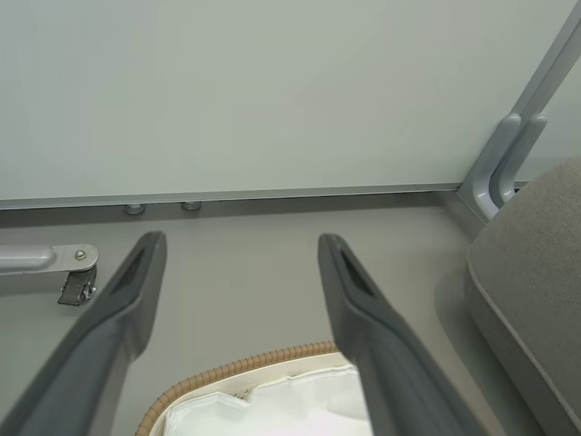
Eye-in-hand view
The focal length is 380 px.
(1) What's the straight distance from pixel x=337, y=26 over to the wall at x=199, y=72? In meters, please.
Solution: 0.19 m.
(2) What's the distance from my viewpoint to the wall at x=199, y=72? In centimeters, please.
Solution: 49 cm.
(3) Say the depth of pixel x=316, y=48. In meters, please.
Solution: 0.53 m.
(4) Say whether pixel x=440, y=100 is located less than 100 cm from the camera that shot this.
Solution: Yep.
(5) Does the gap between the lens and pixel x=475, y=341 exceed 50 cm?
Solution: Yep.
